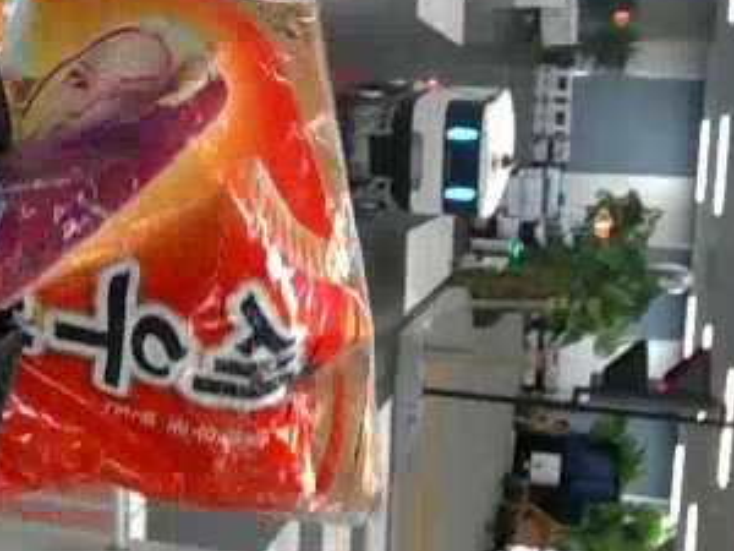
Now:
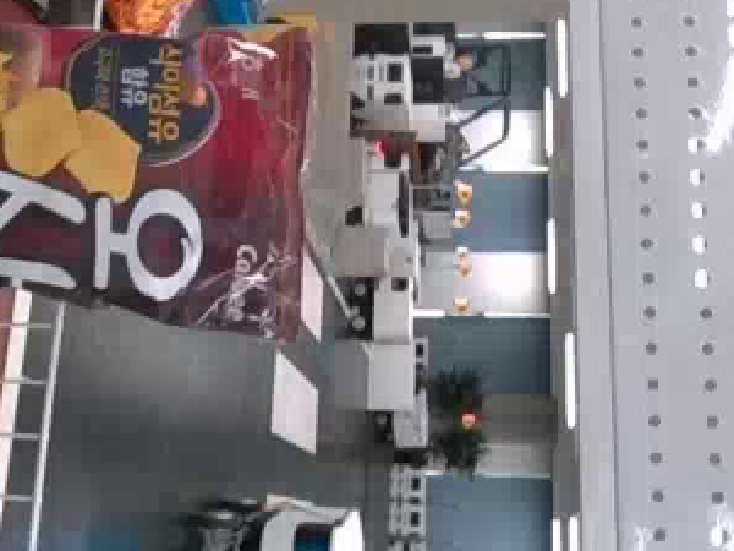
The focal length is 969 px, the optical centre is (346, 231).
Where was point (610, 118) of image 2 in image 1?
out of view
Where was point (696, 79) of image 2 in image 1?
out of view
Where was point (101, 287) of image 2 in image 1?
out of view
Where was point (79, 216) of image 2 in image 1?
out of view
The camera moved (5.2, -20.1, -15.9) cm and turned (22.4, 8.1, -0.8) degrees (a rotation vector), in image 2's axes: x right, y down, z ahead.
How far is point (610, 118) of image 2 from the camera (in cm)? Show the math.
Match in image 1: out of view, so can't triangulate
Estimated depth: about 45.5 cm
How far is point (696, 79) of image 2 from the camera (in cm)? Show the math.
Match in image 1: out of view, so can't triangulate
Estimated depth: about 45.7 cm
